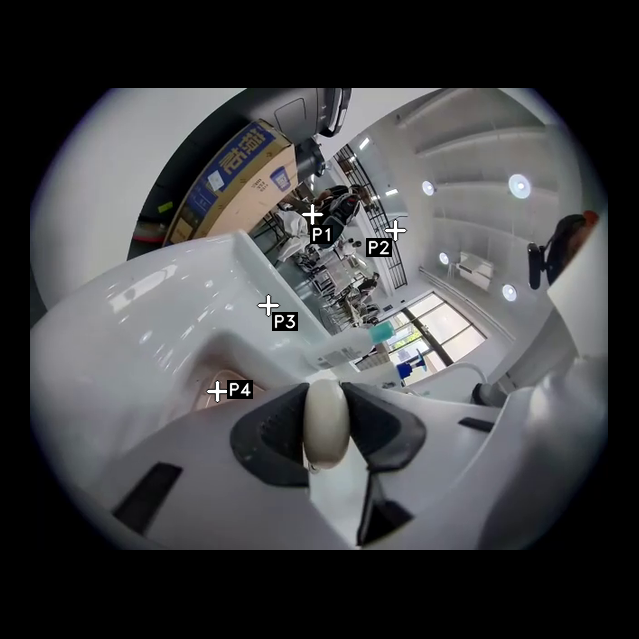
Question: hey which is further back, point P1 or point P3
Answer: I'd go with point P1.

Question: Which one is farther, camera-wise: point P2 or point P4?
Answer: Point P2, I'd say.

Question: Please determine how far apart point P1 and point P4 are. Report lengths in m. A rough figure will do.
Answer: It's about 1.5 m.

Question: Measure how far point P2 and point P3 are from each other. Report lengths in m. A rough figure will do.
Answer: ~6.6 m

